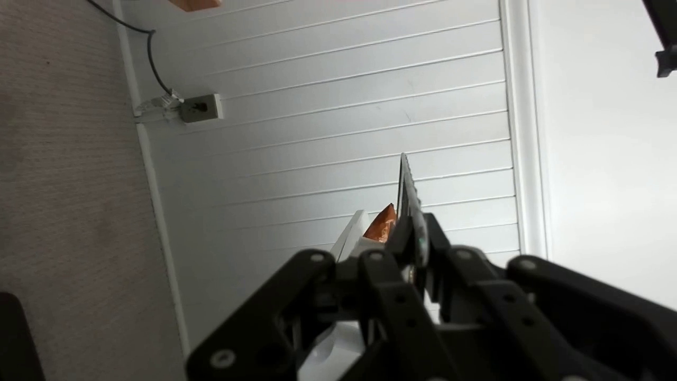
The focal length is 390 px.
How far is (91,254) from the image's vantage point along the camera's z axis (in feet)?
3.316

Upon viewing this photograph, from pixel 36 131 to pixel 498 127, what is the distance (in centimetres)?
117.8

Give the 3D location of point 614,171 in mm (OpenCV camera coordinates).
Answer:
(758, -60, 1074)

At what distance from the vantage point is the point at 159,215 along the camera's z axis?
1.300m

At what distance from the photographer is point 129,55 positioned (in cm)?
121.6

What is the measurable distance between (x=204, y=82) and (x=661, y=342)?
1.281m

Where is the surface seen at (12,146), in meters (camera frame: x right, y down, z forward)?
(-0.711, -0.102, 0.839)

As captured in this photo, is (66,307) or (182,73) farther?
(182,73)

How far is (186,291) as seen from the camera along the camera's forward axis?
1341 mm

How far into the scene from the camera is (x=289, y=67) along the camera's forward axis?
117.0 centimetres

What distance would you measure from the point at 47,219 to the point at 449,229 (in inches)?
41.43

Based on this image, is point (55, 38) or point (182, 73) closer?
point (55, 38)

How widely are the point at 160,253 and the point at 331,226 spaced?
585mm

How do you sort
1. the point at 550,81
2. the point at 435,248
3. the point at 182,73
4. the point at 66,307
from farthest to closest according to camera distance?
the point at 182,73 > the point at 550,81 > the point at 66,307 > the point at 435,248

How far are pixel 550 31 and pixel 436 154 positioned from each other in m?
0.441

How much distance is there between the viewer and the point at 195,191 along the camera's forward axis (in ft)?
4.175

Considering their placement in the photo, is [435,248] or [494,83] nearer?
[435,248]

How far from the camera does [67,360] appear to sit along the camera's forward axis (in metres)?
0.916

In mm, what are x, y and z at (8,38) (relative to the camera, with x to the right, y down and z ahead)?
(-733, -341, 854)

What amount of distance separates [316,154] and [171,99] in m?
0.444

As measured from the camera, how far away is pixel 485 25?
108.1 centimetres

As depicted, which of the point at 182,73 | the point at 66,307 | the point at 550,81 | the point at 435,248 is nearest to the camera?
the point at 435,248

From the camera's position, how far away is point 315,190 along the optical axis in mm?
1225
